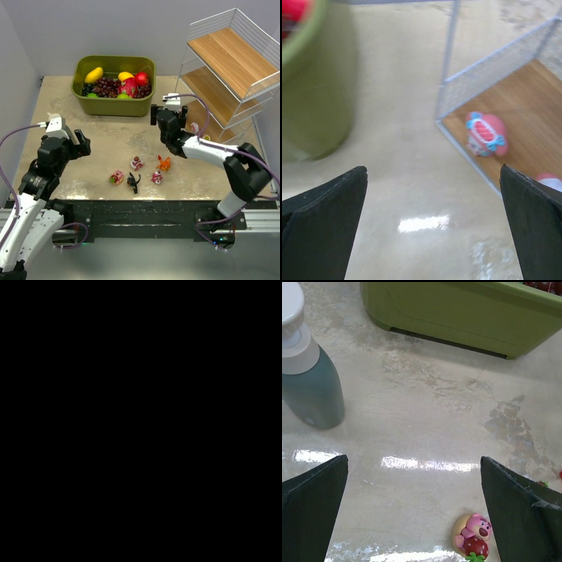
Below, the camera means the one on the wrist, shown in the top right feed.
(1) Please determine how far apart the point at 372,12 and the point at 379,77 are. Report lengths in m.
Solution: 0.144 m
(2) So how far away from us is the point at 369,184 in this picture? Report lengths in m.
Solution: 0.277 m
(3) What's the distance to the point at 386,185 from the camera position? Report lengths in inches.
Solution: 10.9 in
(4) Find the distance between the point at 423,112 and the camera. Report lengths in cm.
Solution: 32.0 cm
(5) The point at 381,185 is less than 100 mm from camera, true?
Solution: nope
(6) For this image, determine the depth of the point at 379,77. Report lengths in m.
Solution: 0.345 m
